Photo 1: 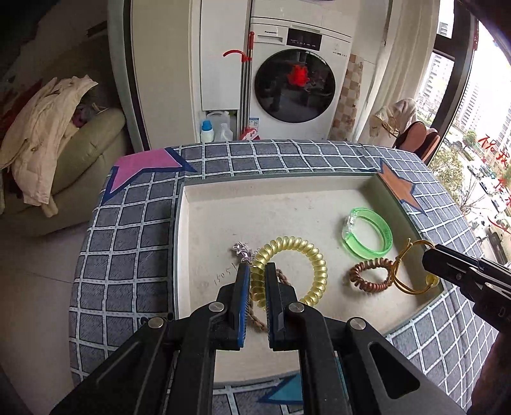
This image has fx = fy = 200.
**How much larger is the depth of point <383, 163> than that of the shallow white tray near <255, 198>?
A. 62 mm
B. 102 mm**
B

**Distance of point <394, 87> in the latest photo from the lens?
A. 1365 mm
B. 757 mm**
B

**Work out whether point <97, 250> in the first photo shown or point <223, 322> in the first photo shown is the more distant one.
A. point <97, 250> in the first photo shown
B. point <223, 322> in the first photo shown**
A

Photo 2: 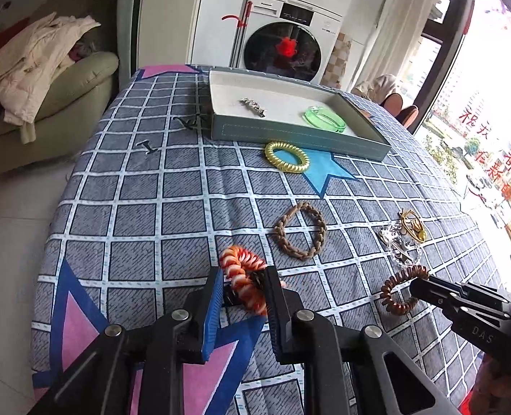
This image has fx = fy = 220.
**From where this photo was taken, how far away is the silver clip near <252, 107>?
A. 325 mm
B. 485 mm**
A

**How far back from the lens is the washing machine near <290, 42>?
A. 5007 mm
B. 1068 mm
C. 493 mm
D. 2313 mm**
B

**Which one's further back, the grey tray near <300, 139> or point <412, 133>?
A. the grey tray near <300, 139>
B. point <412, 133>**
B

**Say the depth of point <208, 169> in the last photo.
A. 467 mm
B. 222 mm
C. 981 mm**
B

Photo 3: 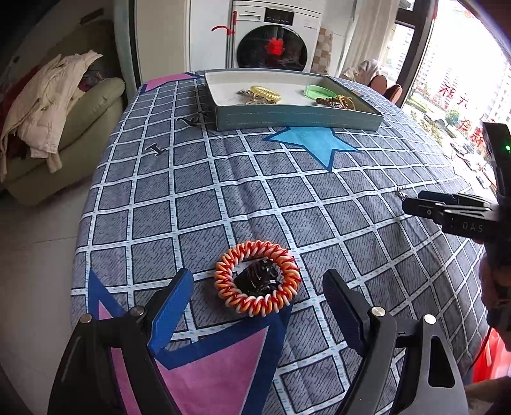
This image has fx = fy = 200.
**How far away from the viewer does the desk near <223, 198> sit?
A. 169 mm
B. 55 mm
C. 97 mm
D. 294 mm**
A

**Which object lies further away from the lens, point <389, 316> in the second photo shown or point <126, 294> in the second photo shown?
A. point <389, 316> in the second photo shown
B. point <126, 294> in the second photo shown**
A

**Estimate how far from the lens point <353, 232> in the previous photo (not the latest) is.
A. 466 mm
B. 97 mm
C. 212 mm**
C

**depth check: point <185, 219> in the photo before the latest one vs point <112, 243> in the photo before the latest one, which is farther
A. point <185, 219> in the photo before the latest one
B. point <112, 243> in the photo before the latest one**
A

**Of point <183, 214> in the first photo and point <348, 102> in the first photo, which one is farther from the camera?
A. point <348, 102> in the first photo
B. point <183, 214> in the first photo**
A

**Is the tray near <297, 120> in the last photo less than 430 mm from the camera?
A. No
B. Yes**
B

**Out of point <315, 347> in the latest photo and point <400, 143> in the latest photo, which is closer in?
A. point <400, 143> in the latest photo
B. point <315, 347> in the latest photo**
B

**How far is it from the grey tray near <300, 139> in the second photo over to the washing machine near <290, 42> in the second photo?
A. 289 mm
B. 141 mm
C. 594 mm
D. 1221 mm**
D

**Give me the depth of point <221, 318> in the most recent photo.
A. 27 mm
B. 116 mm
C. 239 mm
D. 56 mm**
B

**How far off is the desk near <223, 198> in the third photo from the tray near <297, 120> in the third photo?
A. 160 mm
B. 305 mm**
A

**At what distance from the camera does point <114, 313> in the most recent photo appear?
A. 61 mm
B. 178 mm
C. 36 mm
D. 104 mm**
D

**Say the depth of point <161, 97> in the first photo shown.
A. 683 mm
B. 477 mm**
A

